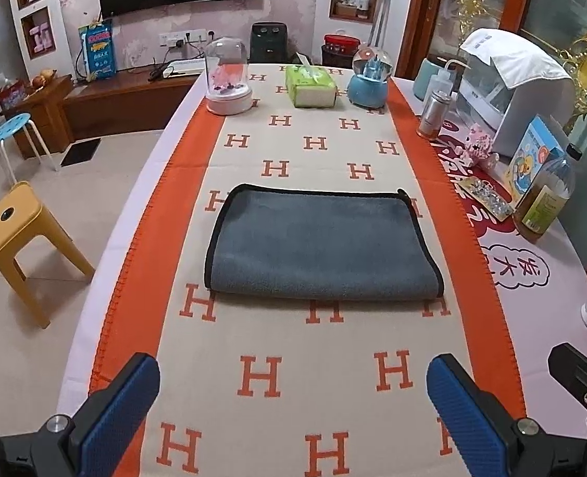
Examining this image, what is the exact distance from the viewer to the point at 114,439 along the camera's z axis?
6.8 centimetres

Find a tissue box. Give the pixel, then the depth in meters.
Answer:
[310, 87], 0.666 meters

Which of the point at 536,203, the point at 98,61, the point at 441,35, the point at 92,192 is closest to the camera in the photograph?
the point at 536,203

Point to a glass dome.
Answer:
[228, 82]

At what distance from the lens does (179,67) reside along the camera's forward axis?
180.3 cm

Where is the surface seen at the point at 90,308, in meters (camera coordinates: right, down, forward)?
(-0.263, 0.085, 0.349)

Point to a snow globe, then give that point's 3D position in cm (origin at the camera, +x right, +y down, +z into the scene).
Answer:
[370, 80], at (18.2, -38.0, 68.4)

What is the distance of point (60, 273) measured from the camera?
1.213 meters

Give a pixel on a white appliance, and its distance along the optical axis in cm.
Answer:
[516,90], 52.2 cm

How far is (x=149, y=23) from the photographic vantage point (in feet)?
5.583

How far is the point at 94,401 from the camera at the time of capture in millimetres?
71

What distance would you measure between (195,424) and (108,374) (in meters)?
0.119

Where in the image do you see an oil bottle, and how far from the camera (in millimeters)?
(545, 197), 422 millimeters

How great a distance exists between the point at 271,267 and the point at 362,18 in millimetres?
2024

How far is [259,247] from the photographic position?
41.2 cm

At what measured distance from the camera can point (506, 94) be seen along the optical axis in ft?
1.845

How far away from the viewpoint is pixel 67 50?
1.633 meters

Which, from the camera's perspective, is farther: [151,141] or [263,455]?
[151,141]

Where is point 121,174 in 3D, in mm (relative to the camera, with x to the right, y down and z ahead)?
(-1010, -394, 1680)

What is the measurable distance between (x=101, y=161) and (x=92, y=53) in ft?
2.893

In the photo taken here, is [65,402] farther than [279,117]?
No

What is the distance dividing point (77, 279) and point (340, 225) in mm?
1304
